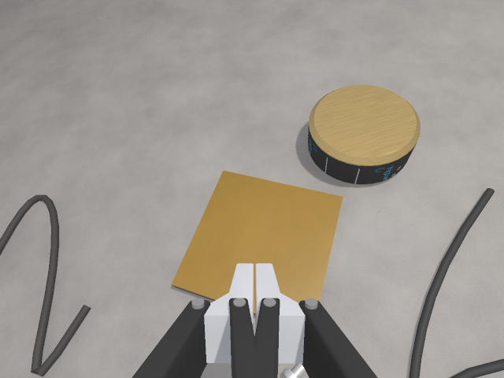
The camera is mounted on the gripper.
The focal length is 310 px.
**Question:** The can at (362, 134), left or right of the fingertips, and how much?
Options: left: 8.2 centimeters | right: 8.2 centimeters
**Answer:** right: 8.2 centimeters

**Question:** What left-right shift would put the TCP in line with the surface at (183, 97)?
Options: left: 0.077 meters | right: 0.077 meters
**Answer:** left: 0.077 meters

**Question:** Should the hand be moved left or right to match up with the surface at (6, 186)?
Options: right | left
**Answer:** left

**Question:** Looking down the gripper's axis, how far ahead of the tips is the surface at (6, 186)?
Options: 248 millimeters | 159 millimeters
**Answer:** 159 millimeters

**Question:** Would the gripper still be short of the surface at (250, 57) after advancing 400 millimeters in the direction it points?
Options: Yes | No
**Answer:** No

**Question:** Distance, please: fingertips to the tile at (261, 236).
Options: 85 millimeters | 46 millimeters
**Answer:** 85 millimeters

